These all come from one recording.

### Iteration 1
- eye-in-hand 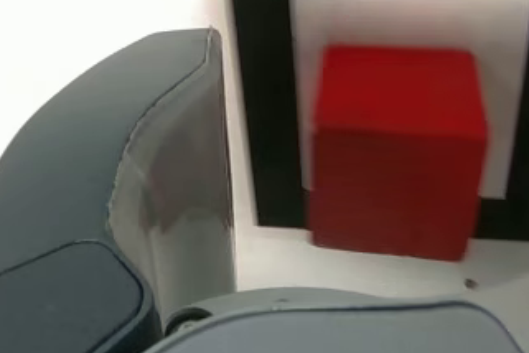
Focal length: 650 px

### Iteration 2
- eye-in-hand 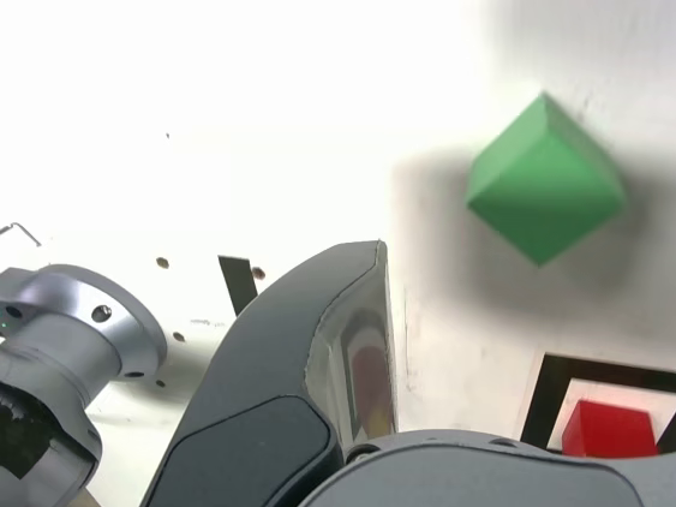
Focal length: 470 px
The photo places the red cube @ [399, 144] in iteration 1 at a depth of 0.15 meters.
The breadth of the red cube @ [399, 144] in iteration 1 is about 0.04 meters.
